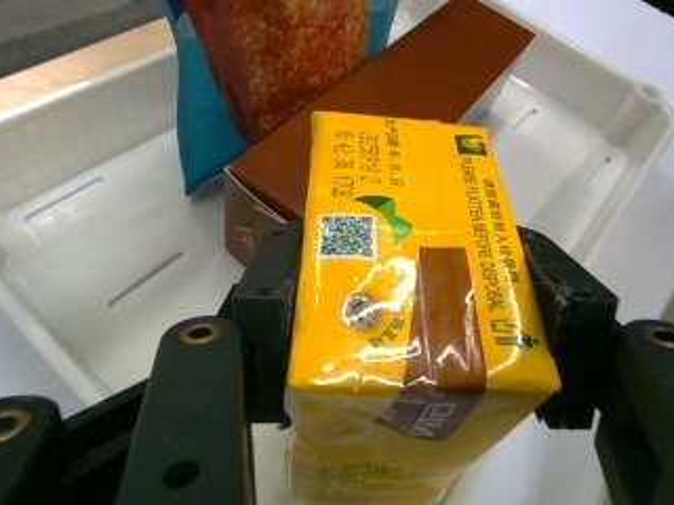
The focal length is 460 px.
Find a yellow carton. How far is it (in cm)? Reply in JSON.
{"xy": [422, 373], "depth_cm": 6.6}
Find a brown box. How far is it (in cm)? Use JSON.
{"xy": [434, 78], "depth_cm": 20.2}
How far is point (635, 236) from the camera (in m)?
0.258
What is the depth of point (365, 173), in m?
0.088
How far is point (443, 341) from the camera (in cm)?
6.9
